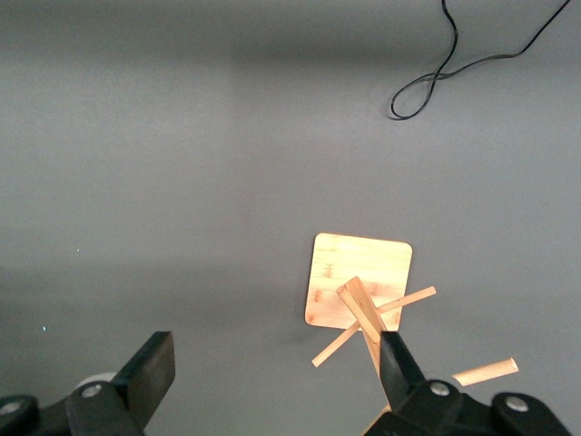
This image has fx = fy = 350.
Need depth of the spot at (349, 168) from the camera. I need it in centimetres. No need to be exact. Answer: 57
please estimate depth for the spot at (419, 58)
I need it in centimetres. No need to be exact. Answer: 54
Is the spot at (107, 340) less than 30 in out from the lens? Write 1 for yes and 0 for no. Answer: 1
